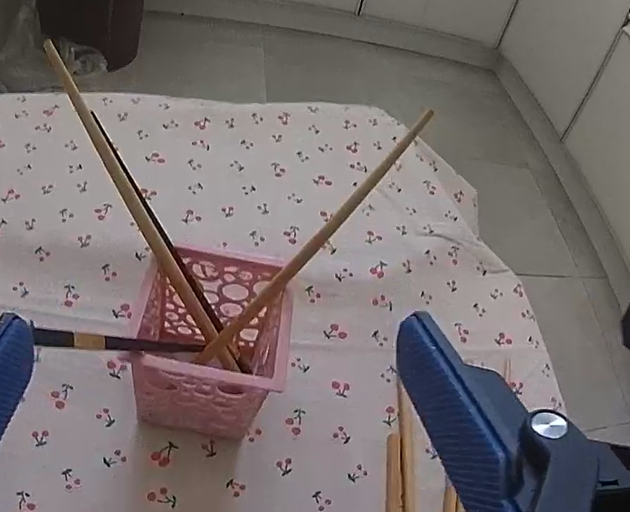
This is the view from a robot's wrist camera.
Is it the case that the pink basket at (209, 376) is closer to the camera than the spot at (303, 385)?
Yes.
The spot at (495, 213) from the pink basket at (209, 376), distance?
83 cm.
Which one is more in the foreground, the spot at (416, 252) or the dark chopstick at (116, 344)?
The dark chopstick at (116, 344).
